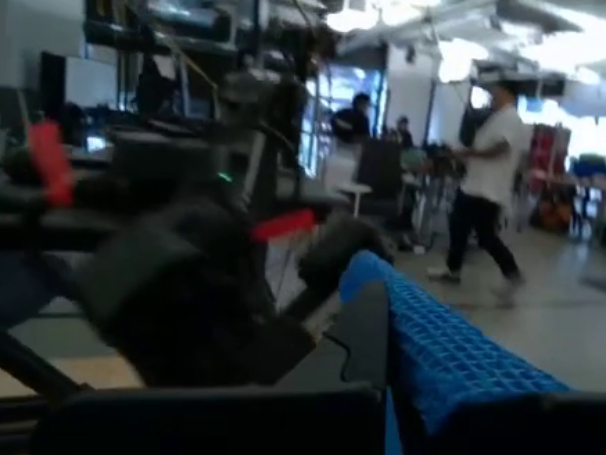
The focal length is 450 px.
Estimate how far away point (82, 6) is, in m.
4.60
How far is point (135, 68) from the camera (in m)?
4.63
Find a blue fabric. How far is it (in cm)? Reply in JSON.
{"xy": [459, 371], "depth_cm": 6.4}
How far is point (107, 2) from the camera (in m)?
4.63
